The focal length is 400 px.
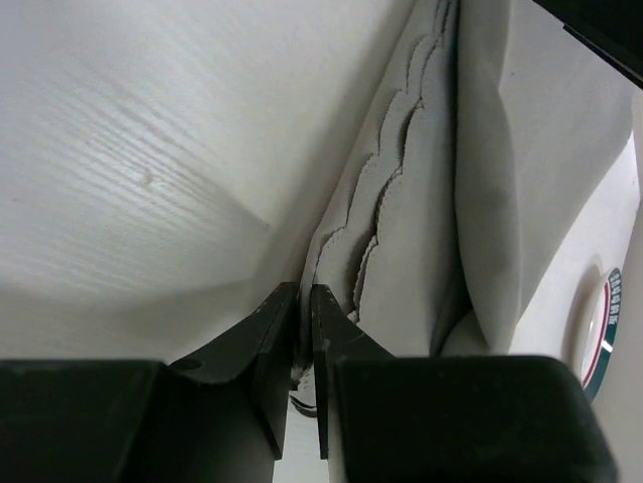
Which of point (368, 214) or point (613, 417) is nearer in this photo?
point (368, 214)

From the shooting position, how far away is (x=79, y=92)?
0.10 meters

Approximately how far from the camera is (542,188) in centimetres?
31.0

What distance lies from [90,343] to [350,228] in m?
0.11

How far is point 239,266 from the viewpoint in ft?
0.48

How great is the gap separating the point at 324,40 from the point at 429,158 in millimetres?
81

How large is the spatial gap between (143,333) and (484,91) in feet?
0.64

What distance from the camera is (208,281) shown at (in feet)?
0.45

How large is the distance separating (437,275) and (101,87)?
0.18m

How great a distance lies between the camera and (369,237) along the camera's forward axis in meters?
0.18

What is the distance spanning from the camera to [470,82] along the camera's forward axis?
0.20 m

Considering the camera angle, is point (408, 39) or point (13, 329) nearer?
point (13, 329)

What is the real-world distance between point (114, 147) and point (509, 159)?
0.19m

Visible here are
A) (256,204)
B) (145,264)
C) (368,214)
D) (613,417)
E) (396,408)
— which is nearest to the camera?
(396,408)

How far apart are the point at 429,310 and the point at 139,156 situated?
0.556ft

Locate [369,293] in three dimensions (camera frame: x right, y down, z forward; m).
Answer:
(0.023, 0.025, 0.188)

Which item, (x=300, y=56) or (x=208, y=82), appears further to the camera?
(x=300, y=56)

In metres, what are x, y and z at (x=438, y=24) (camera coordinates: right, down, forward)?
(0.058, -0.107, 0.194)

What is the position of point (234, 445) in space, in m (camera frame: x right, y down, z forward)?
(-0.013, 0.032, 0.061)

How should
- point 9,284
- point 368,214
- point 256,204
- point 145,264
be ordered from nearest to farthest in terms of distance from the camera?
point 9,284 < point 145,264 < point 256,204 < point 368,214

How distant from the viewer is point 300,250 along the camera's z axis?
16.4 centimetres

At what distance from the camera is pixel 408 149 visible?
0.19 meters

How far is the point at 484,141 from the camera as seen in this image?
206 mm
